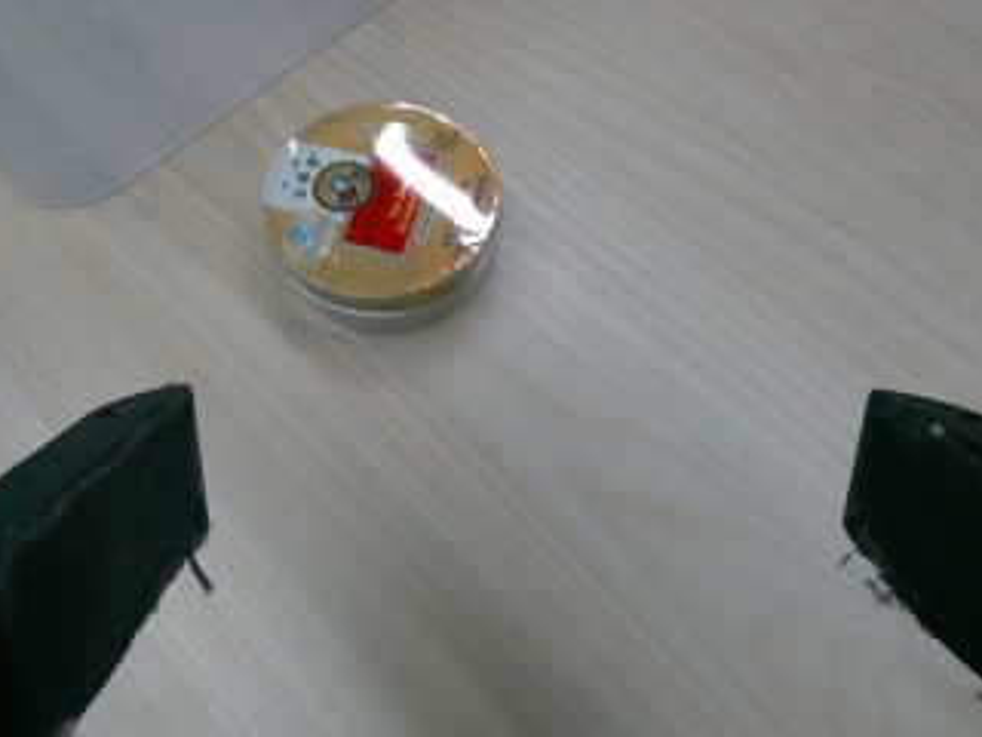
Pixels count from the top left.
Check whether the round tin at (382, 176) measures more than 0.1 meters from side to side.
No
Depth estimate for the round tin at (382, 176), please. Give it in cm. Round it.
20
